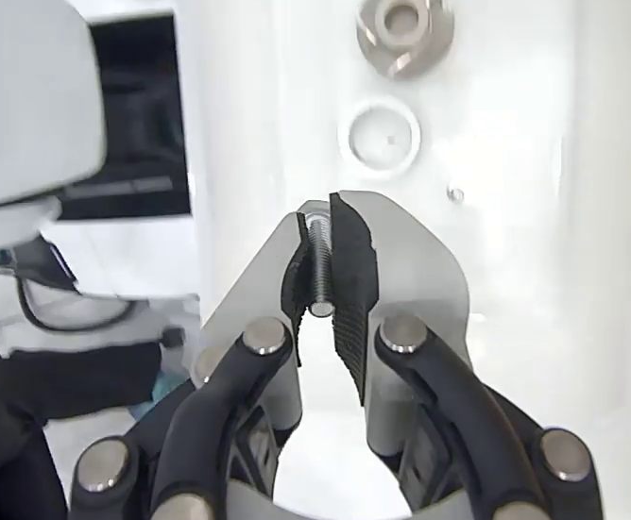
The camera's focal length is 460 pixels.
(1) So which is further, the surface at (389, 310) or the surface at (85, 115)?
Solution: surface at (85, 115)
(2) How far from the camera would you say the surface at (166, 127) is in centimetres? Leave out the unit.
Solution: 72.1
(3) What distance separates the surface at (611, 167) from the camera in centimetres? Leave out the unit.
Solution: 23.5
(4) Can you estimate how far the surface at (85, 115) is from the surface at (611, 167) in centimetres? Leave out the unit.
Solution: 37.0
(5) depth from camera for the surface at (249, 509)
Give it in centimetres. Leave out the unit.
Solution: 6.5
(6) So how far away from us is the surface at (90, 253) in this picture in centimetres? Leave out the unit.
Solution: 78.8
